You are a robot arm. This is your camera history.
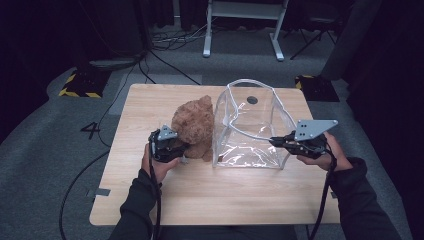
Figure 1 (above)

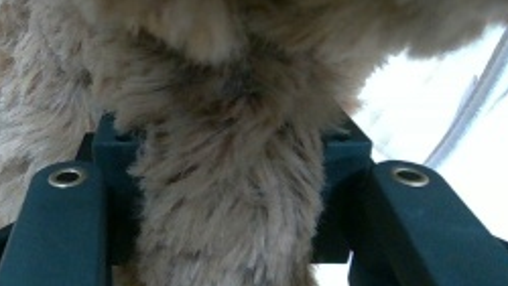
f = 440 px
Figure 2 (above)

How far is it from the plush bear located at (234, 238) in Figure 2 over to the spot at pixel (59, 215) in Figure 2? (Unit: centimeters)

3.0 cm

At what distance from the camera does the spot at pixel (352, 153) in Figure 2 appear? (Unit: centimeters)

8.3 cm

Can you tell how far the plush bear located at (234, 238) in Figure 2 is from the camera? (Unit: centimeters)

7.7 cm

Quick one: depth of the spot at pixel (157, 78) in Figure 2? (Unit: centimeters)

7.8 cm

